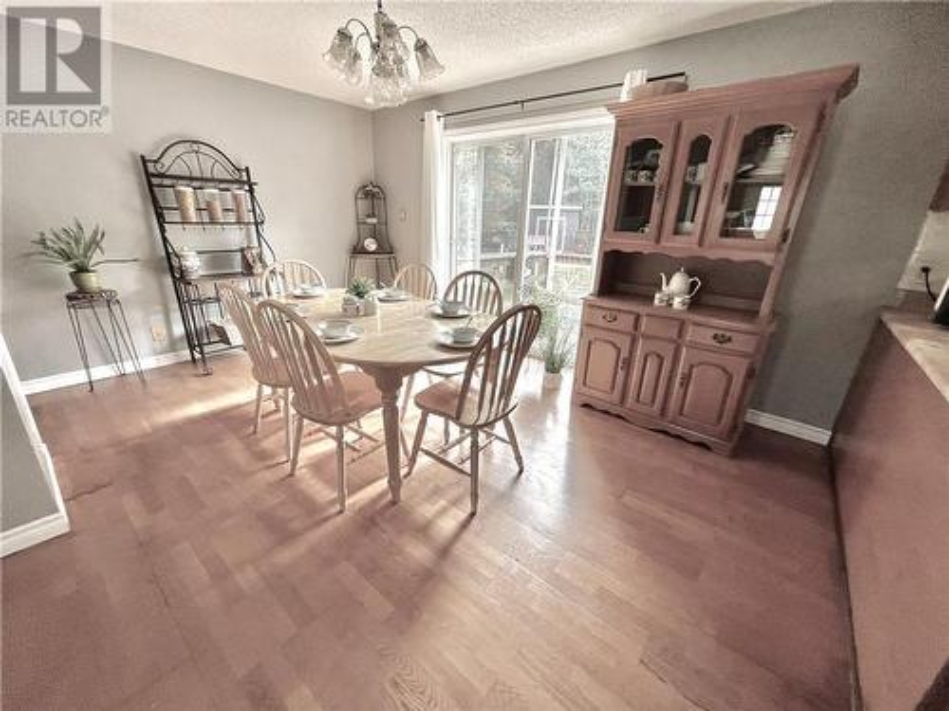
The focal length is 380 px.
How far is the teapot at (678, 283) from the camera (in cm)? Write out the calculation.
Endpoints: (660, 283), (701, 283)
True size ≈ 24.5 cm
Size in the image = 701 − 660 = 41 px
Distance = focal length × true size ÷ size in the image = 380 × 24.5 ÷ 41 = 227.1 cm
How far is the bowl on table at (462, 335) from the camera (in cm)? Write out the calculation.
Endpoints: (447, 334), (480, 334)
True size ≈ 14.2 cm
Size in the image = 480 − 447 = 33 px
Distance = focal length × true size ÷ size in the image = 380 × 14.2 ÷ 33 = 163.5 cm
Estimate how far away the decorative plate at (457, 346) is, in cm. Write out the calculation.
Endpoints: (434, 340), (478, 341)
True size ≈ 18.7 cm
Size in the image = √((478 − 434)² + (341 − 340)²) = 44 px
Distance = focal length × true size ÷ size in the image = 380 × 18.7 ÷ 44 = 161.5 cm
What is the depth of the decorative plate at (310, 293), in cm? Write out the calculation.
Endpoints: (291, 292), (326, 292)
True size ≈ 21.9 cm
Size in the image = 326 − 291 = 35 px
Distance = focal length × true size ÷ size in the image = 380 × 21.9 ÷ 35 = 237.8 cm
